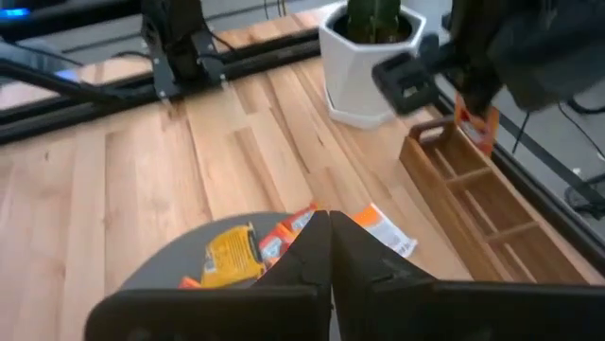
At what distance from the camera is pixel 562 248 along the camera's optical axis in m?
0.306

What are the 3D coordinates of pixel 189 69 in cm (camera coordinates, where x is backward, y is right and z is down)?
(-53.0, -19.1, -17.8)

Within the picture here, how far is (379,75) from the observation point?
0.250 meters

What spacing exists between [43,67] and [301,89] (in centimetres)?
41.5

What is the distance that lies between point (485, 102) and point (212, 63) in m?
0.451

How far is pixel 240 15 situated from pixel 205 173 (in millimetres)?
2303

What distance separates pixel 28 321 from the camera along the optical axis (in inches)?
13.18

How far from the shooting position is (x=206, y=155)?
1.531 ft

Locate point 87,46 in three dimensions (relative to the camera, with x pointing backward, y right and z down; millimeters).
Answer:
(-1991, -1392, -822)

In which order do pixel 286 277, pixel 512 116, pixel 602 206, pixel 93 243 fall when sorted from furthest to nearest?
pixel 512 116, pixel 602 206, pixel 93 243, pixel 286 277

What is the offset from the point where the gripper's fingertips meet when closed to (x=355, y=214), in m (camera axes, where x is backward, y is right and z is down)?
(-0.283, 0.061, 0.035)

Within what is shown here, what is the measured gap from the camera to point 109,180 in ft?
1.466

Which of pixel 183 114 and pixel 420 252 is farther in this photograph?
pixel 183 114

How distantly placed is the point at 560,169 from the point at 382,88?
159.6 cm

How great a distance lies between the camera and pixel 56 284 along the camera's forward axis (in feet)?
1.175

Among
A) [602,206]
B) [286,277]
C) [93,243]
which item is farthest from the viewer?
[602,206]

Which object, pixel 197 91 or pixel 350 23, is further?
pixel 197 91

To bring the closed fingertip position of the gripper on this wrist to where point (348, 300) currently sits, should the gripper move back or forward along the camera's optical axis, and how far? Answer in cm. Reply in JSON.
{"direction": "back", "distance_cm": 3.1}

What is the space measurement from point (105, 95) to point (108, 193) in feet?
0.603

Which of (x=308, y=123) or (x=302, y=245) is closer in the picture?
(x=302, y=245)

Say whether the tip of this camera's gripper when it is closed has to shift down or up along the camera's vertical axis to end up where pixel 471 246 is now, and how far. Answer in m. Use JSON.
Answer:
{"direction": "down", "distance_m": 0.061}

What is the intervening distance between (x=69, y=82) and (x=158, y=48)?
14.6 centimetres

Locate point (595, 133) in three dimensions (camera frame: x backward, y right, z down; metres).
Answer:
(-1.492, 1.450, -0.193)

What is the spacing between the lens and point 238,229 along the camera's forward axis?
378mm

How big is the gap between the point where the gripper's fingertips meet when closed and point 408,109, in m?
0.162

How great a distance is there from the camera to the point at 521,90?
0.200 m

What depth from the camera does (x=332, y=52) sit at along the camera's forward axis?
0.415 metres
